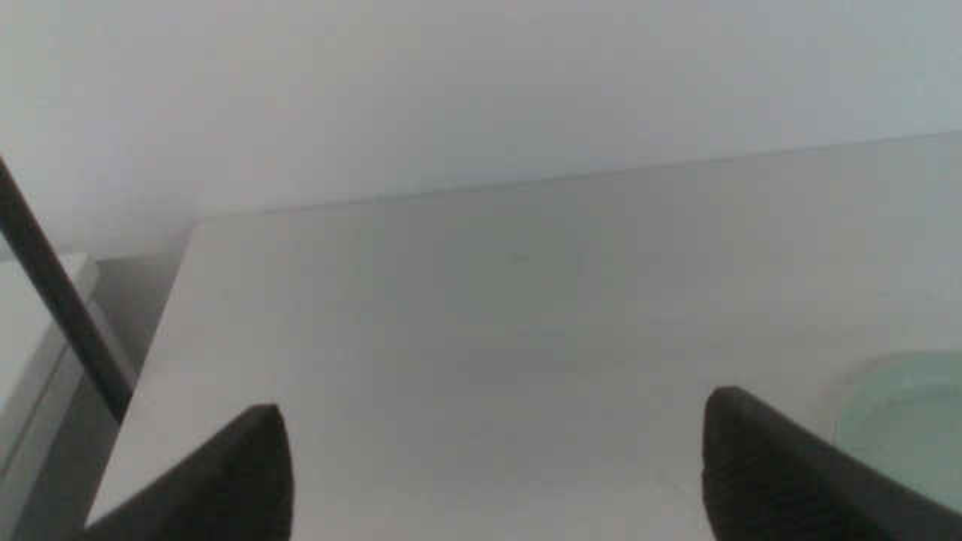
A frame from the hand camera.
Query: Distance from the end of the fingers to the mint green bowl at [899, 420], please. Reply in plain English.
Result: Distance from the fingertips to the mint green bowl at [899, 420]: 38.9 centimetres.
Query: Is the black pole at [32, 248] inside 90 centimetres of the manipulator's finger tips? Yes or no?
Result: Yes.
